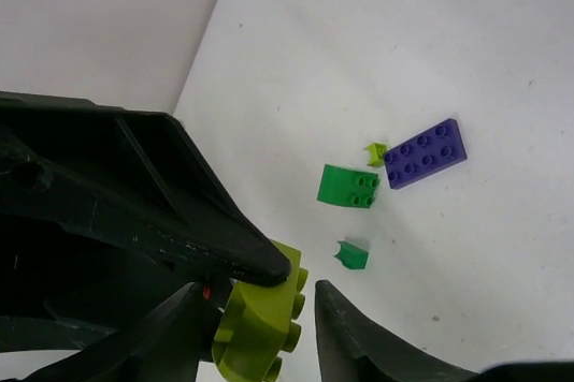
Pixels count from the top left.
Prompt: If a detector's box slid from the small bright green brick @ (344, 188) onto the purple brick @ (438, 148) by mistake, did it slide right or left?
Response: Right

Prompt: If a tool must reach the purple brick @ (438, 148) from the side not facing the small bright green brick @ (344, 188), is that left or right, from the camera's view?
Response: Right

